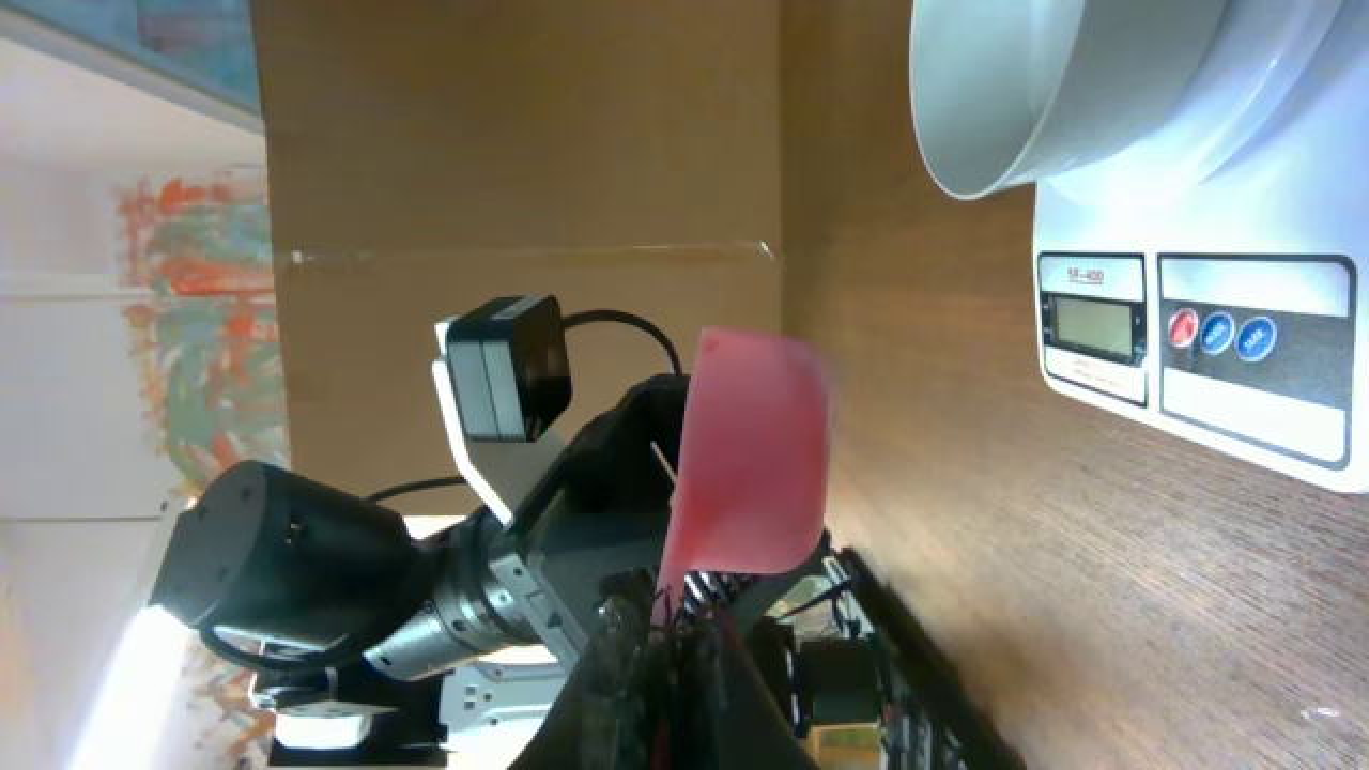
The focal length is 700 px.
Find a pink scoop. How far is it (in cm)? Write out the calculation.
Pixel: (749, 503)
Edge pixels: (738, 573), (774, 336)
Apparent size = √((774 − 738)² + (573 − 336)²) = 240 px
Physical size ≈ 3.9 cm
Distance from the camera = focal length × physical size / apparent size = 700 × 3.9 / 240 = 11.4 cm
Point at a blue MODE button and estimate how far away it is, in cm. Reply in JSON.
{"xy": [1256, 339], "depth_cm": 19.7}
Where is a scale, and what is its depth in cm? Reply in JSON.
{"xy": [1201, 238], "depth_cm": 21.2}
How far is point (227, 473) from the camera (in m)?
0.245
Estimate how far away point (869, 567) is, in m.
0.653
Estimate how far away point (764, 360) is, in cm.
11.4
